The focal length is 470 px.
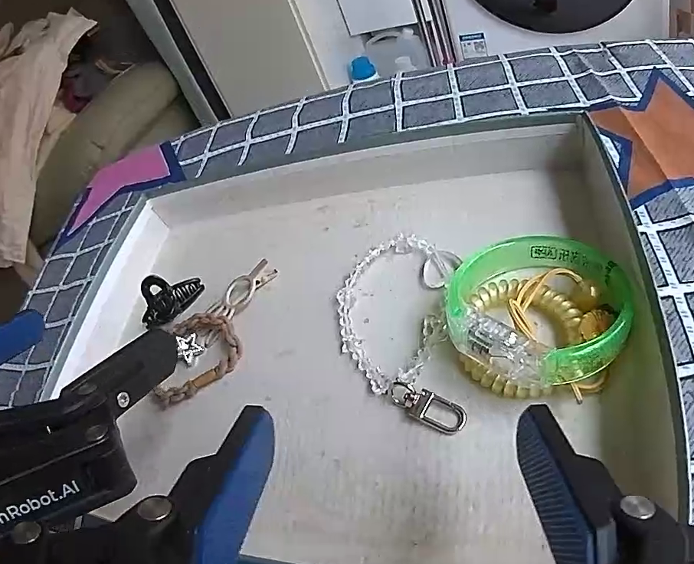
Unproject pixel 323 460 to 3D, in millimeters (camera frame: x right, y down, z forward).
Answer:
(-10, 71, 179)

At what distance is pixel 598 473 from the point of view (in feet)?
0.251

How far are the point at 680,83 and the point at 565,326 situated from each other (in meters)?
0.229

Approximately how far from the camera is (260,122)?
384mm

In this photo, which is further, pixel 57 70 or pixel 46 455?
pixel 57 70

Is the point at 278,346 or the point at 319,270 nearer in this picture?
the point at 278,346

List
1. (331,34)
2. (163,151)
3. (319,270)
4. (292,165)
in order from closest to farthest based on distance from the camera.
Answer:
1. (319,270)
2. (292,165)
3. (163,151)
4. (331,34)

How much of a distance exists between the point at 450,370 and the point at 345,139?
0.204m

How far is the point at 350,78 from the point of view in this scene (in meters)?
1.135

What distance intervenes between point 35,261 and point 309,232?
37.97 inches

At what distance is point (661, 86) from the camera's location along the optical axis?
25.4 cm

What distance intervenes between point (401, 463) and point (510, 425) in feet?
0.143

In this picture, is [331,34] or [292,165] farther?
[331,34]

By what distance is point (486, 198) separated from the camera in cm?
23.9

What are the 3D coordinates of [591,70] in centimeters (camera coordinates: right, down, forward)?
(17.4, -15.6, 28.5)

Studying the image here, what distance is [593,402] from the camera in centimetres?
15.4

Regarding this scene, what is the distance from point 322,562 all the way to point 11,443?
116mm

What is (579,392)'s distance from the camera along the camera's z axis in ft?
0.494

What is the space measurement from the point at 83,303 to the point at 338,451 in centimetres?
18.4

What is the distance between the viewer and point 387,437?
6.92 inches

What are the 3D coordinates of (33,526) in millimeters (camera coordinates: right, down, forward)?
(-60, 44, 65)

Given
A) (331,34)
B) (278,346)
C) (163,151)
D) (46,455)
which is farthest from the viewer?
(331,34)

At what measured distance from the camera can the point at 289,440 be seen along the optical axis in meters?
0.189
